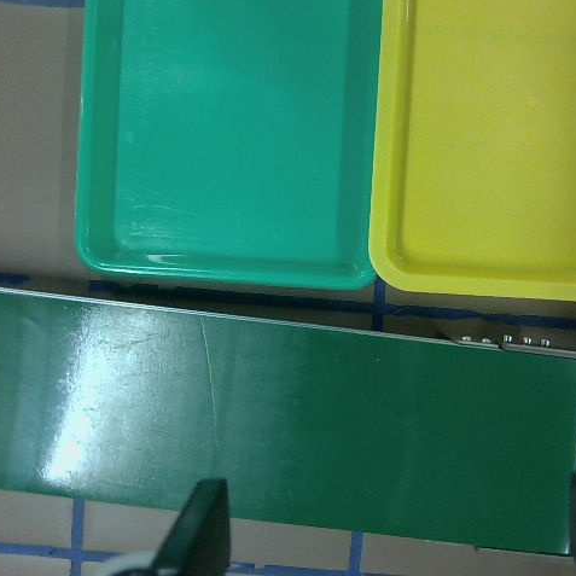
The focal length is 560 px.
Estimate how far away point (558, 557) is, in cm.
42.7
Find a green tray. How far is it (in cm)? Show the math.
Position in the image: (228, 110)
Edge pixels: (79, 134), (373, 142)
Apparent span = √((373 − 79)² + (142 − 134)²) = 294 px
Actual span ≈ 23.8 cm
Depth = focal length × actual span / apparent span = 560 × 23.8 / 294 = 45.3 cm
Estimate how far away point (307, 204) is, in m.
0.479
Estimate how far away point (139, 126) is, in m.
0.472
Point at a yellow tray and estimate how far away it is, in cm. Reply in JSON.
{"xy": [540, 123], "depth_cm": 48.0}
